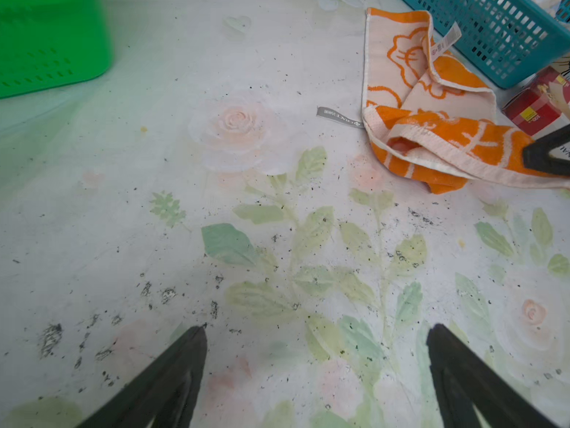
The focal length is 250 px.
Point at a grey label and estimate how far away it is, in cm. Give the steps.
Location: (325, 112)
Edge pixels: (317, 110), (363, 124)
Size in pixels = sqrt((363 - 317)^2 + (124 - 110)^2) = 48 px
Physical size: about 6.0 cm
Distance from the camera = focal length * physical size / size in pixels = 250 * 6.0 / 48 = 31.2 cm
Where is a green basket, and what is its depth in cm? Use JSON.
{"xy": [44, 46], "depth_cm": 20.1}
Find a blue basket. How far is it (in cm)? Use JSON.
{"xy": [513, 39], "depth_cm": 36.2}
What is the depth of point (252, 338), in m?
0.190
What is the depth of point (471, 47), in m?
0.413
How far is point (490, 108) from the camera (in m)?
0.360
